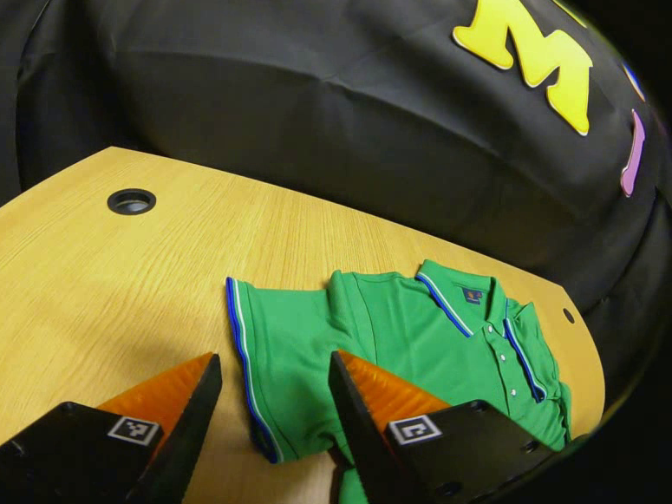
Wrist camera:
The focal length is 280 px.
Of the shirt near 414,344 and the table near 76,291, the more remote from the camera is the shirt.
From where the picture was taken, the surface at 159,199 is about 24.2 centimetres away.
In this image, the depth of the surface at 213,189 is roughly 29.8 centimetres.
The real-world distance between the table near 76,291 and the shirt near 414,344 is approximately 26.2 centimetres.
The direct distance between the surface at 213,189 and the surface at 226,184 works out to 2.6 centimetres.
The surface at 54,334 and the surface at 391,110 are 42.7 centimetres apart.
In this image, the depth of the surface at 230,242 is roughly 23.4 centimetres.
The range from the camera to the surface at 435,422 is 7.3 centimetres.
